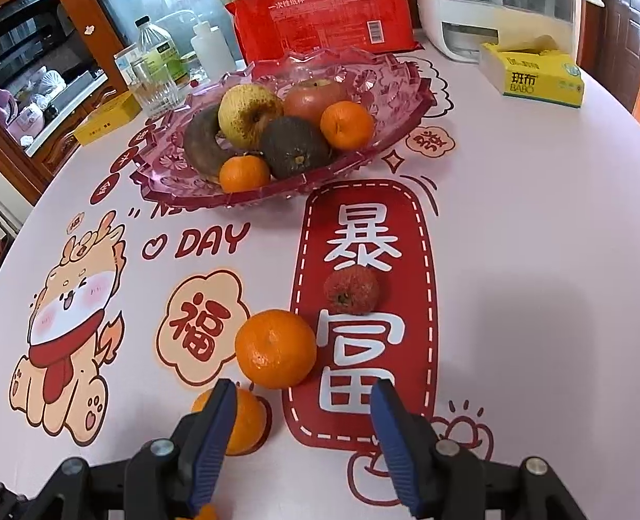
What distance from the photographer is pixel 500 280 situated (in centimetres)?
19.2

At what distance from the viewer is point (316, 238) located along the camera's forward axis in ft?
0.789

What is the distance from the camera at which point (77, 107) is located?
1.155 meters

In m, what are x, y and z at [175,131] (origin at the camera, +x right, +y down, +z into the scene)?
(-0.152, -0.144, 0.299)

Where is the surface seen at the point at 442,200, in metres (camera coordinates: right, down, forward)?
(0.098, -0.050, 0.241)

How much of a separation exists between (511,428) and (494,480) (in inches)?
4.12

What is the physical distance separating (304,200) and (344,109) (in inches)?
3.37

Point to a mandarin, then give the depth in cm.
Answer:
(275, 348), 15.9 cm

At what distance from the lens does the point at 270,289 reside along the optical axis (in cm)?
22.2

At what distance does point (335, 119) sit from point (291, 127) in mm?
36

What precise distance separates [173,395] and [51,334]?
0.202 meters

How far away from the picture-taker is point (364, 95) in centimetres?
30.2

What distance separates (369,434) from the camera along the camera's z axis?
0.154m

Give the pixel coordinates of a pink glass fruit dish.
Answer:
(407, 80)

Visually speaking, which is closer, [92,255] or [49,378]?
[49,378]

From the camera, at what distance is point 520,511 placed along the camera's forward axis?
0.048 meters

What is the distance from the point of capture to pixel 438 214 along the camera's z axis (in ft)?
0.765

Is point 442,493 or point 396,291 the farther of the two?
point 396,291
